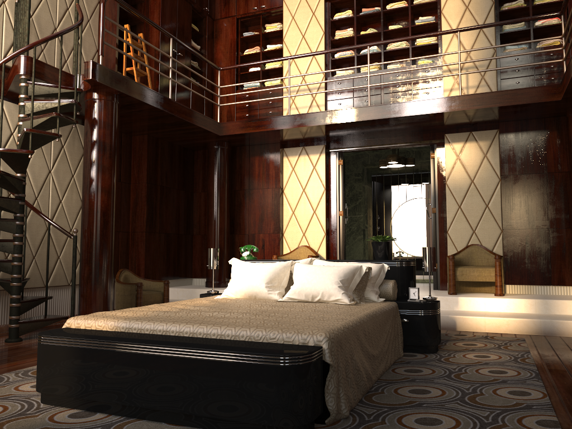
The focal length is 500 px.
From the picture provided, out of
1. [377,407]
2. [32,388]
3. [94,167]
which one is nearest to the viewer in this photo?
[377,407]

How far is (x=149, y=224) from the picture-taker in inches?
242

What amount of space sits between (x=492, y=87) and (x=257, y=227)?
3.36 m

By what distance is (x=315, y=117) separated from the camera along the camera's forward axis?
5782mm

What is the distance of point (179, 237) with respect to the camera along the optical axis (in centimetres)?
673

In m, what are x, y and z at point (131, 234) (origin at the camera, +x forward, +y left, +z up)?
(6.16, 1.92, -0.25)

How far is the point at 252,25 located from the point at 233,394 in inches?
259

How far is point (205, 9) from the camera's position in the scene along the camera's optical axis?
7108mm

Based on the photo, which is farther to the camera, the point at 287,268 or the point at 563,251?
the point at 563,251

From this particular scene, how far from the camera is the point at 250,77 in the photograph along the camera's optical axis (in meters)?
7.36

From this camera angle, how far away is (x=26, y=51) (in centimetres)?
384

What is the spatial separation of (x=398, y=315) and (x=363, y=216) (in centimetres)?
448

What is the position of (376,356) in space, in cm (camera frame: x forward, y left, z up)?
(278, -51, -80)

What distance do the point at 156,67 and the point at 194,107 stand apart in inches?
33.5

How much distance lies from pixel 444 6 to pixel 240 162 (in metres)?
3.25

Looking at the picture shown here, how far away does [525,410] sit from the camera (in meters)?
2.23

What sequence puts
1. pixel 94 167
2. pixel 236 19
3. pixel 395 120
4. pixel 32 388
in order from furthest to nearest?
pixel 236 19 > pixel 395 120 > pixel 94 167 > pixel 32 388

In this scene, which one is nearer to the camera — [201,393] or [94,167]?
[201,393]

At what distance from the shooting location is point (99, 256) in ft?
14.6

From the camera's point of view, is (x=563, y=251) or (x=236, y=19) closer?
(x=563, y=251)

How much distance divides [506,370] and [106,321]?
2330 mm

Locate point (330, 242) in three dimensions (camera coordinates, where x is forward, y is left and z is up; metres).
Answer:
(6.51, -0.58, -0.37)

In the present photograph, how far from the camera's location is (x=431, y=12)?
21.2 feet
